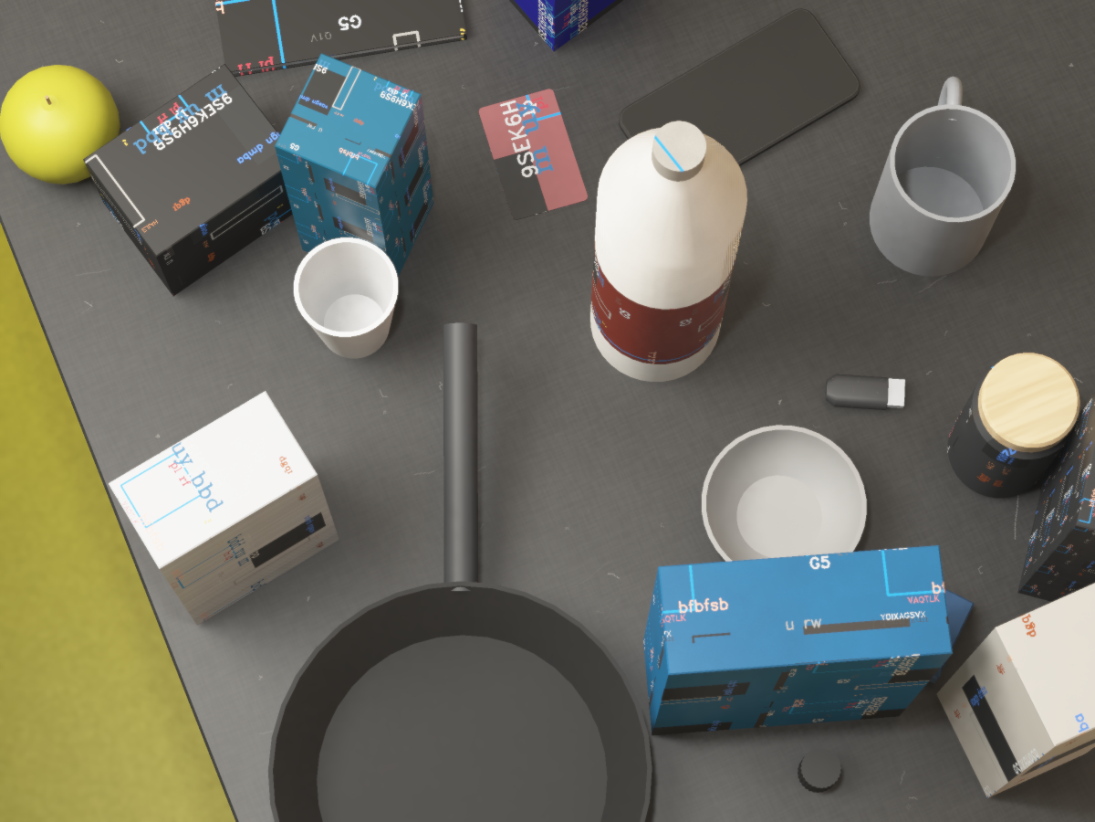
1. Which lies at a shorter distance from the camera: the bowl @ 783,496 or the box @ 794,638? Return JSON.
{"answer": "box"}
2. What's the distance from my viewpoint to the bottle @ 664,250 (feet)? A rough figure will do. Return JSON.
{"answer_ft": 5}
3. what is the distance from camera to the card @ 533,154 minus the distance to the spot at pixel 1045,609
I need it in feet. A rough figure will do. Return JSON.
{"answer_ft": 1}
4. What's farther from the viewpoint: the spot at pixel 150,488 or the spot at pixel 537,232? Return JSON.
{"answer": "spot at pixel 537,232"}
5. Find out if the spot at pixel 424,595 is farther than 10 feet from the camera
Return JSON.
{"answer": false}
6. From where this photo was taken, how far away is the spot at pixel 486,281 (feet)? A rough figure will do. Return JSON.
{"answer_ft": 6}
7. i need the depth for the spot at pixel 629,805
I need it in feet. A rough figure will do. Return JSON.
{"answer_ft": 5}
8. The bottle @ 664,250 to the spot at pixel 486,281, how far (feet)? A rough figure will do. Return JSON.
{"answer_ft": 1}
